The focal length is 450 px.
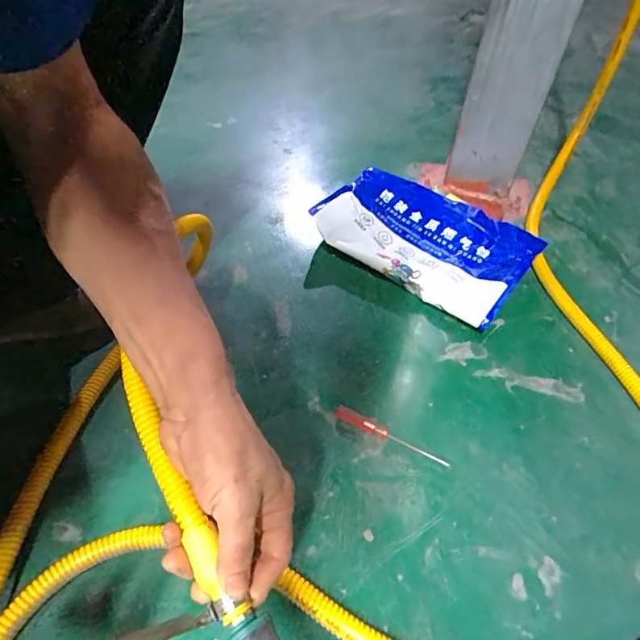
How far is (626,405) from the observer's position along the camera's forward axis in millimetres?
501

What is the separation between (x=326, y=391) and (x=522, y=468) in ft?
0.704

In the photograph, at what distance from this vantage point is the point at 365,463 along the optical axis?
0.450 m

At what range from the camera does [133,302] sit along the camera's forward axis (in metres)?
0.286

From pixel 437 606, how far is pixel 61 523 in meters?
0.331

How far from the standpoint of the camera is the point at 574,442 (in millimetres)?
476

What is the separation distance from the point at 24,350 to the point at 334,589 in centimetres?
41.2

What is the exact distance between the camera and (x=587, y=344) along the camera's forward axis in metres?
0.549

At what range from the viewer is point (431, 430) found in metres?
0.483

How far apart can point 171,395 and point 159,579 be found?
197 mm

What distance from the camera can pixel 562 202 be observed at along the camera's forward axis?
0.793 m

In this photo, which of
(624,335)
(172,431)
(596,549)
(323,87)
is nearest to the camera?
(172,431)

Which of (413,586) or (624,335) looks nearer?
(413,586)

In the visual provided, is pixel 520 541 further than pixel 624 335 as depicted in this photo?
No

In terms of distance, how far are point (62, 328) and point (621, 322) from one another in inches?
27.59

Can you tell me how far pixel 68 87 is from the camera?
0.293 meters

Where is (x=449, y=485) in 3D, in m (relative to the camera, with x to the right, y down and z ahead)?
(0.126, 0.161, 0.439)

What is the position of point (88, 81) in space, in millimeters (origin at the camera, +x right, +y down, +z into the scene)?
(-155, -160, 302)

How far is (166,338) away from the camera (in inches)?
11.00

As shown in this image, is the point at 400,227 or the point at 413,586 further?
the point at 400,227

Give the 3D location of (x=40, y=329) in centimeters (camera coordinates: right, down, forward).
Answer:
(-31.8, 1.1, 51.4)

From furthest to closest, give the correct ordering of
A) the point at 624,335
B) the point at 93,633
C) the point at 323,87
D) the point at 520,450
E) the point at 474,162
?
the point at 323,87, the point at 474,162, the point at 624,335, the point at 520,450, the point at 93,633

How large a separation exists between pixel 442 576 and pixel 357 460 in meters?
0.123
